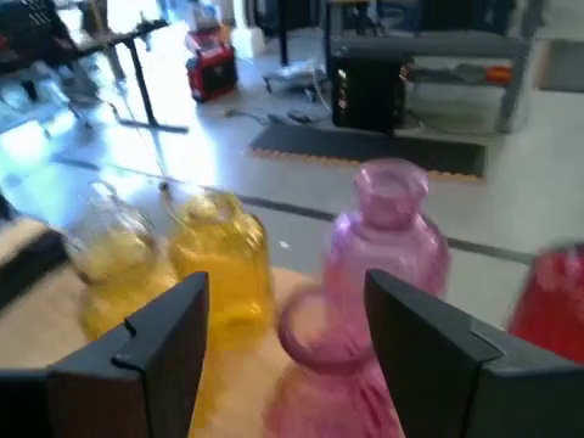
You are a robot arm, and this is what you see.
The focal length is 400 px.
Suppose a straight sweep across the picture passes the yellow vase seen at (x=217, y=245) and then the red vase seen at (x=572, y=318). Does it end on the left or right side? Right
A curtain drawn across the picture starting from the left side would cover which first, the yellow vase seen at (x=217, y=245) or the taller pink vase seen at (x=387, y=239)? The yellow vase
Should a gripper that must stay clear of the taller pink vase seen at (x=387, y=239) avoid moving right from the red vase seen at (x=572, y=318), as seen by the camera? No
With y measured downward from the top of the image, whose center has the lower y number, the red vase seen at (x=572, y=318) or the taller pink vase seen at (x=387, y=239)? The taller pink vase
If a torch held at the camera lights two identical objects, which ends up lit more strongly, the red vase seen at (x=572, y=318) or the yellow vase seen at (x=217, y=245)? The red vase
